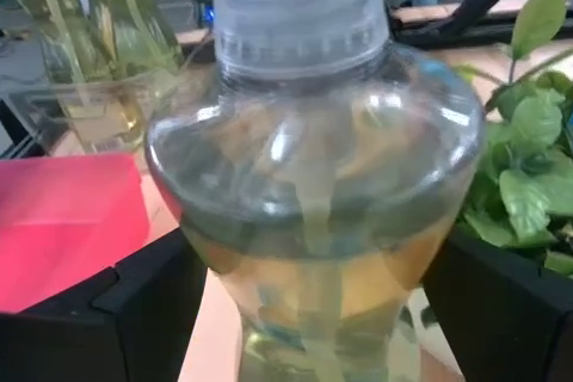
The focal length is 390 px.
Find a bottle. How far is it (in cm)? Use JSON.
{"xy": [112, 57], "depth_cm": 38.6}
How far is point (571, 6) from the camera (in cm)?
52.5
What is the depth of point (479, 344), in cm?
7.7
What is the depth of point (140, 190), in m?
0.30
